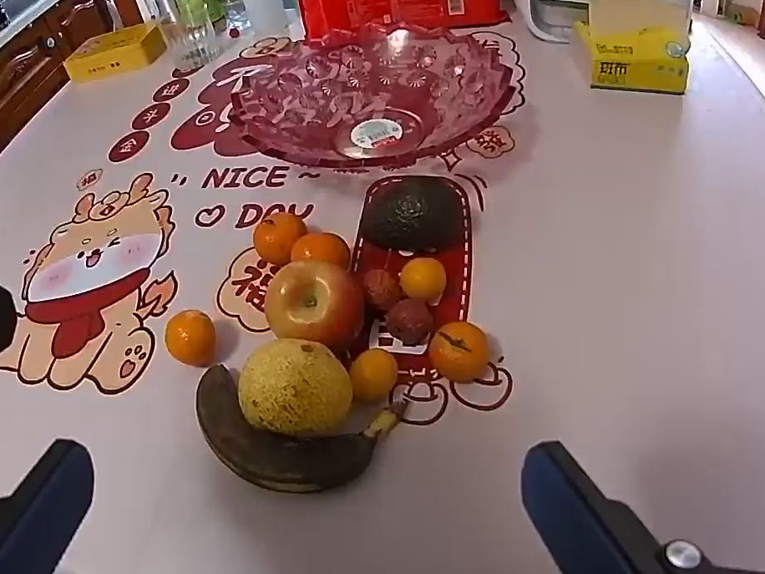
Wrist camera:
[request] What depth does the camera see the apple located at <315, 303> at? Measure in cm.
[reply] 33.3
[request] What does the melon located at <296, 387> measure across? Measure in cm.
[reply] 6.7
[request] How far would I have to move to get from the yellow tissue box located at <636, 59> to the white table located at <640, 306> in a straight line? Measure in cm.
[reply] 32.5
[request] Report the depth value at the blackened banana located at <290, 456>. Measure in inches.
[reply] 11.6
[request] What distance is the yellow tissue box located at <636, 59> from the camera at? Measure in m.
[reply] 0.447
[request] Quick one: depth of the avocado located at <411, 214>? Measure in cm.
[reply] 36.8
